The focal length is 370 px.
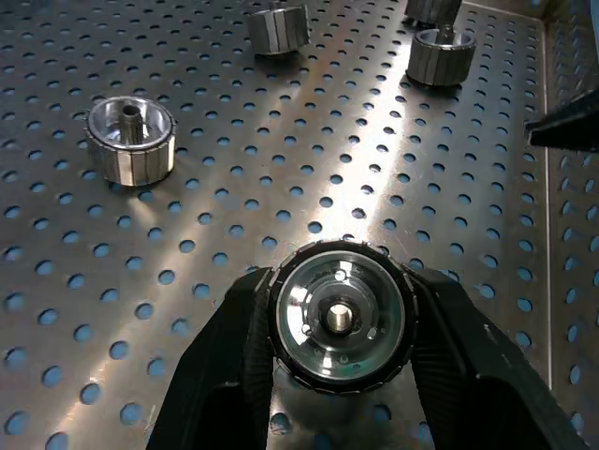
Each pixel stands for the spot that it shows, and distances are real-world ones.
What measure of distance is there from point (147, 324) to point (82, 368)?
2.5 cm

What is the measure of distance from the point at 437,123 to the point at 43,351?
0.725 feet

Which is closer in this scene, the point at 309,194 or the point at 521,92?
the point at 309,194

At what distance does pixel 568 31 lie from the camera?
27.8 centimetres

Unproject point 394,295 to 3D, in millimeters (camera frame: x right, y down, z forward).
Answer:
(23, 16, 91)

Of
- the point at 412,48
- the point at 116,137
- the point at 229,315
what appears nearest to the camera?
the point at 229,315

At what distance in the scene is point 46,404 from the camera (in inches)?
4.83

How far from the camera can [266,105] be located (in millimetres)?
214

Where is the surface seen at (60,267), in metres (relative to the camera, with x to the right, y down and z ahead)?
(-0.099, 0.015, 0.150)

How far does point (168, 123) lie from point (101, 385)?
114 mm

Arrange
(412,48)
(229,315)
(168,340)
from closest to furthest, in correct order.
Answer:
(229,315) < (168,340) < (412,48)

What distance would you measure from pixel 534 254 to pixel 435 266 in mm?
53

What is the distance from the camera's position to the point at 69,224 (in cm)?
16.1

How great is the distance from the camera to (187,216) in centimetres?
16.7

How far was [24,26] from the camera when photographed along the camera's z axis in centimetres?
24.2

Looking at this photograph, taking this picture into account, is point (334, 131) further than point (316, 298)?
Yes

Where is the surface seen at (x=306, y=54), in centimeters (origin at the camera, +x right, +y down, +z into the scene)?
(0.4, -11.8, 24.6)

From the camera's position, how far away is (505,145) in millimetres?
212

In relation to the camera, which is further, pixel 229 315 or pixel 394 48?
pixel 394 48

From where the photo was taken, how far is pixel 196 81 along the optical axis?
0.22 meters

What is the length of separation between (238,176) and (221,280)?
56 mm

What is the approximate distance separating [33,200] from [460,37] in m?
0.26

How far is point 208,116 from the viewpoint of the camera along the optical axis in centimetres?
20.7
